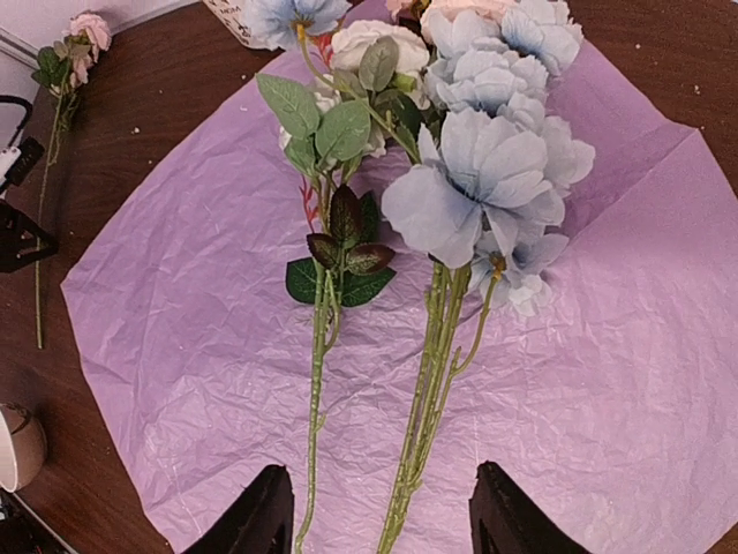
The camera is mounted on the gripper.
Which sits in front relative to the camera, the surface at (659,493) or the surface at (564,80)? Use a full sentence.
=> Between the surface at (564,80) and the surface at (659,493), the nearer to the camera turns out to be the surface at (659,493).
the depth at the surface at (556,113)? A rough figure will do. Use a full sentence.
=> Along the camera's viewing axis, the surface at (556,113) is 238 mm out.
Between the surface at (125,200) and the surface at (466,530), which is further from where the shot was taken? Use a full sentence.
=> Between the surface at (466,530) and the surface at (125,200), the one lying at greater depth is the surface at (125,200).
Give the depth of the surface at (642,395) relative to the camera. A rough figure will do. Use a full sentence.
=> The distance between the lens and the surface at (642,395) is 203 mm.
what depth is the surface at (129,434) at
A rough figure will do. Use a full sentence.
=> Measured from the camera, the surface at (129,434) is 296 mm away.
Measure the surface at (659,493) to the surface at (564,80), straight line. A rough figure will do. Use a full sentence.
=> The direct distance between the surface at (659,493) and the surface at (564,80) works out to 301 mm.
